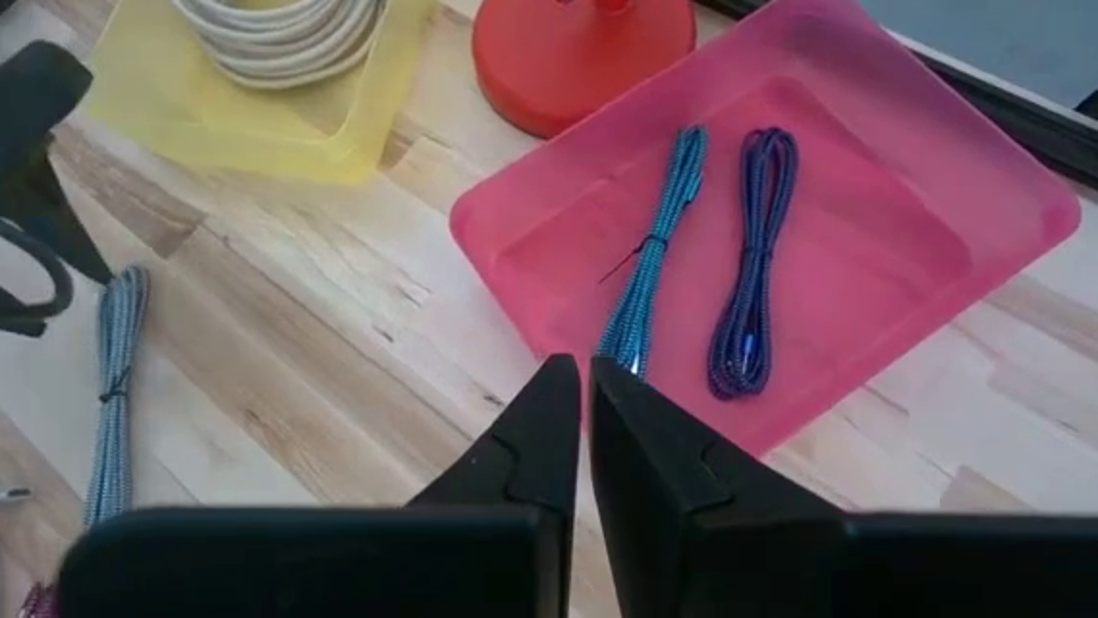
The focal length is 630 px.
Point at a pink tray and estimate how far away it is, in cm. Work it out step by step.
Pixel: (933, 209)
Edge pixels: (664, 72), (873, 374)
Size in the image = √((873 - 664)² + (374 - 72)²) = 367 px
Real size ≈ 19.5 cm
Depth = focal length × real size / size in the image = 630 × 19.5 / 367 = 33.5 cm
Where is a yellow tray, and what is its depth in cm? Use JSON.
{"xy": [151, 68], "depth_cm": 43.9}
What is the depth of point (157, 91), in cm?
44.5
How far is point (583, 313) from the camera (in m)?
0.37
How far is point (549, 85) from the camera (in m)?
0.40
